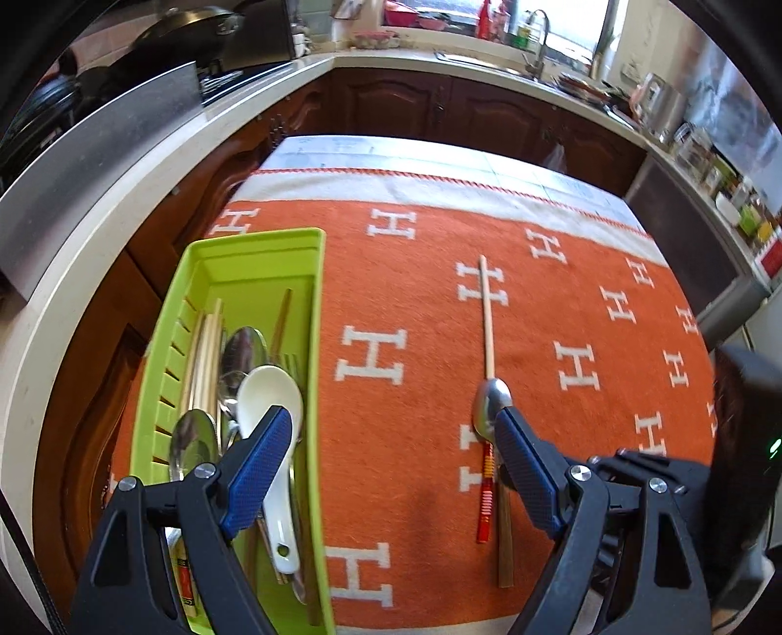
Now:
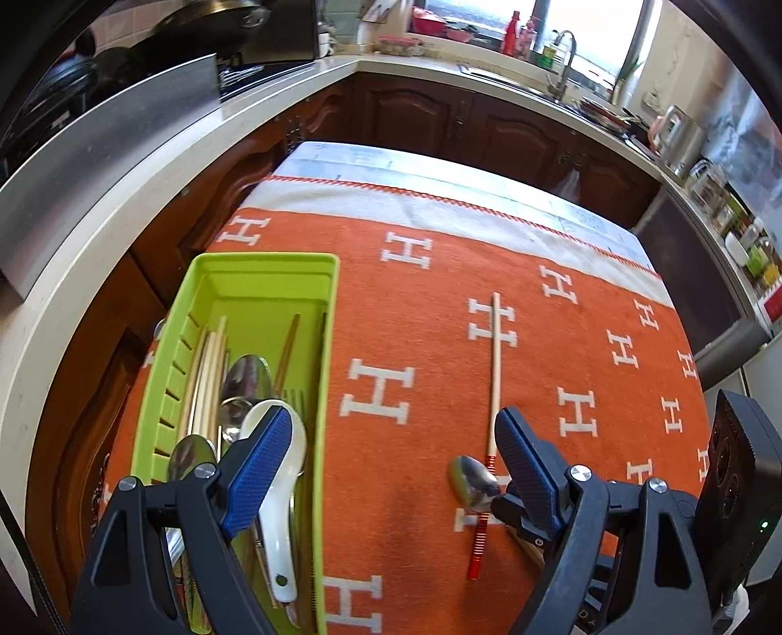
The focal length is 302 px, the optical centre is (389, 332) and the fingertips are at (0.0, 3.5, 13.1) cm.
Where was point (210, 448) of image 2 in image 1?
[210, 421]
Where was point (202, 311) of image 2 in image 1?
[198, 296]
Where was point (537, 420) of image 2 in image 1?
[535, 374]
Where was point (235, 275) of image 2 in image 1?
[227, 259]
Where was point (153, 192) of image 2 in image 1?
[145, 192]
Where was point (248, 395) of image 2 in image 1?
[244, 368]
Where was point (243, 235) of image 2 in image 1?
[234, 225]
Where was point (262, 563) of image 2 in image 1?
[264, 533]
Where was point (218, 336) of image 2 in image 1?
[215, 317]
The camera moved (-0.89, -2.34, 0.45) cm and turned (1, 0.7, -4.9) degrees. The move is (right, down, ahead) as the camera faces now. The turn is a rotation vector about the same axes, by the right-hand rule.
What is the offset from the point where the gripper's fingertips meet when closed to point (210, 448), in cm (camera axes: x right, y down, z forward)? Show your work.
In image 1: (210, 421)
Lens distortion: too large to triangulate
Depth by eye ≈ 15.0 cm
Right of the camera ≈ -10.9 cm
Down from the camera ≈ 7.0 cm
From the fingertips = (right, down, depth) − fingertips = (-10.9, 7.0, 15.0) − (0.0, 3.5, 13.1) = (-10.9, 3.5, 1.9) cm
Between the fingers? no
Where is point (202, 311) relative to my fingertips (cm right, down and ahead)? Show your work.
In image 1: (198, 296)
Lens distortion: too large to triangulate
Depth by eye ≈ 20.7 cm
Right of the camera ≈ -14.9 cm
Down from the camera ≈ -1.6 cm
From the fingertips = (right, down, depth) − fingertips = (-14.9, -1.6, 20.7) − (0.0, 3.5, 13.1) = (-14.9, -5.1, 7.6) cm
Between the fingers? no
